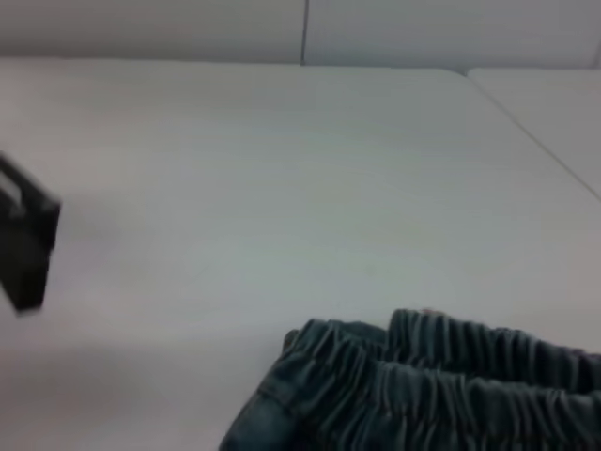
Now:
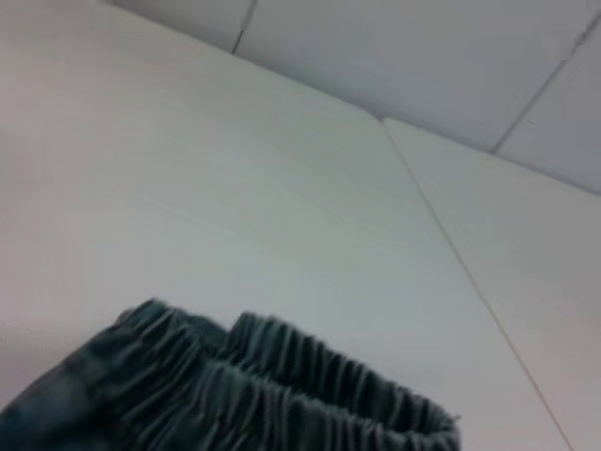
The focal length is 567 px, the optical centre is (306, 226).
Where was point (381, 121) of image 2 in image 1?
[466, 75]
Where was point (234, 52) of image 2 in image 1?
[303, 61]
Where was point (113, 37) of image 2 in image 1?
[196, 88]
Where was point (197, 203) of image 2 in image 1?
[316, 217]
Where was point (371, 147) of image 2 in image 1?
[463, 105]
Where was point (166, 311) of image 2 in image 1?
[327, 328]
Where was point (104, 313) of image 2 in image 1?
[271, 342]
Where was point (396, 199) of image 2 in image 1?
[506, 150]
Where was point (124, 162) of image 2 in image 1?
[242, 200]
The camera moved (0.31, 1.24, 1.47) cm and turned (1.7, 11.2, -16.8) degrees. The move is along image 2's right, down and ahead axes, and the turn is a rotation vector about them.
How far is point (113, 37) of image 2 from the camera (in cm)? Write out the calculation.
Same point in image 1: (196, 88)
Lens distortion: small
With the camera's turn undone = (196, 88) rotated by (-1.7, -11.2, 16.8) degrees = (123, 55)
Parallax in y = 55 − 37 = 18 px
Pixels from centre = 55 − 226 = -171 px
Depth = (focal length × move down − pixels from centre × move ahead) ÷ parallax = (567 × 1.24 − (-171) × 1.47) ÷ 18 = (703.08 − (-251.37)) ÷ 18 = 954.45 ÷ 18 = 53.0 cm
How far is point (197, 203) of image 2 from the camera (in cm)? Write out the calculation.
Same point in image 1: (316, 217)
Lens distortion: small
With the camera's turn undone = (316, 217) rotated by (-1.7, -11.2, 16.8) degrees = (205, 221)
Parallax in y = 221 − 203 = 18 px
Pixels from centre = 221 − 226 = -5 px
Depth = (focal length × move down − pixels from centre × move ahead) ÷ parallax = (567 × 1.24 − (-5) × 1.47) ÷ 18 = (703.08 − (-7.35)) ÷ 18 = 710.43 ÷ 18 = 39.5 cm
